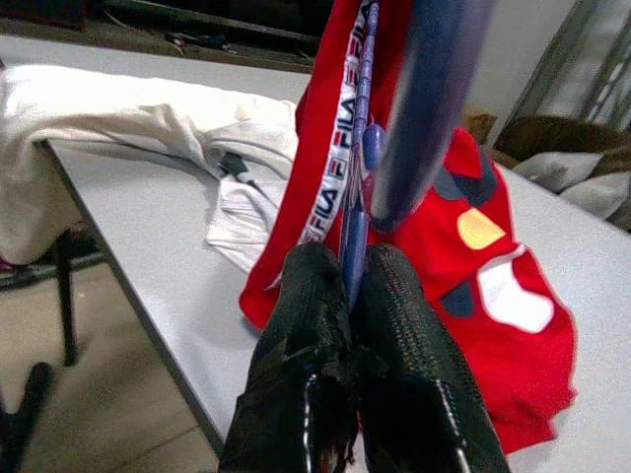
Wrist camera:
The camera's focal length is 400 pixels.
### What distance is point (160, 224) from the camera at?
33.2 centimetres

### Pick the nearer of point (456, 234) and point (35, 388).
point (456, 234)

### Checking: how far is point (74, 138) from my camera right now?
39.6 centimetres

